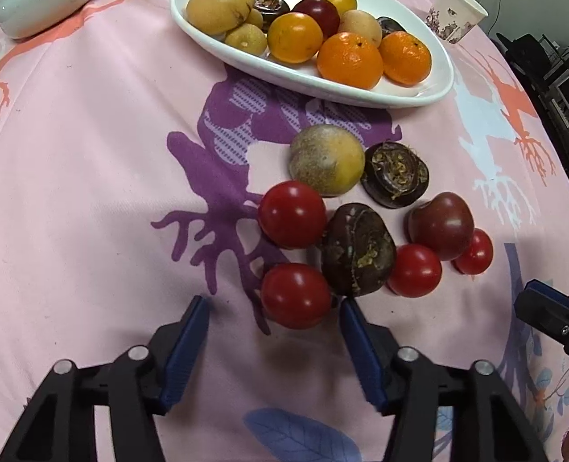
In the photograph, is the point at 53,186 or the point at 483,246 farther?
the point at 483,246

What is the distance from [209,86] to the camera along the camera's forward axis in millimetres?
156

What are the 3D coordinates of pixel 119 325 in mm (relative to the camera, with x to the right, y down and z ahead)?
(-78, 45, 107)

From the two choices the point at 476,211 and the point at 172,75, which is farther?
the point at 476,211

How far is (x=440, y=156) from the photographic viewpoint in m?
0.184

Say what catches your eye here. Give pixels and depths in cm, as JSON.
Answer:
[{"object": "pink printed tablecloth", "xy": [72, 197], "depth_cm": 11.7}]

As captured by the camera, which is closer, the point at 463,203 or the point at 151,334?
the point at 151,334

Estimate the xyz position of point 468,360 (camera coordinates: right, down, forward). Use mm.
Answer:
(127, 88, 140)

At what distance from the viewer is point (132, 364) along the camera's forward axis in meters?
0.065

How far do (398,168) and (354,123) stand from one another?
1.94 inches

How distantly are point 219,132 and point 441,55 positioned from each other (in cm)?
22.8

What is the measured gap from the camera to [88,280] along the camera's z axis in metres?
0.109

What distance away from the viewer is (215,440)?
0.100m

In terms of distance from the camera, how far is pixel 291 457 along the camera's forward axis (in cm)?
10.4

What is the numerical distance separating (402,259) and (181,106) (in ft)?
0.502

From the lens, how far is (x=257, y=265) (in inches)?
5.11

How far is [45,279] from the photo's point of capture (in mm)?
101

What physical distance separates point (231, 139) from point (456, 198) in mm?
132
